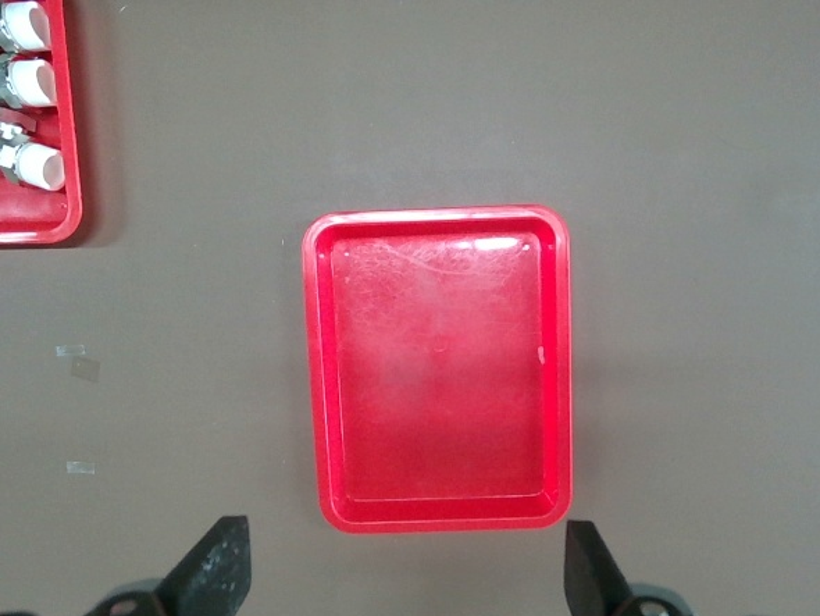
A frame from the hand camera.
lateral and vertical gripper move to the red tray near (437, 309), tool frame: right by 0.3 centimetres / up by 4.0 centimetres
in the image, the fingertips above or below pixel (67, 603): above
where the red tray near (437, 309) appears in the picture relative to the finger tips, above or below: above
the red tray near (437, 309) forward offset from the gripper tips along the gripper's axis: 41.1 centimetres
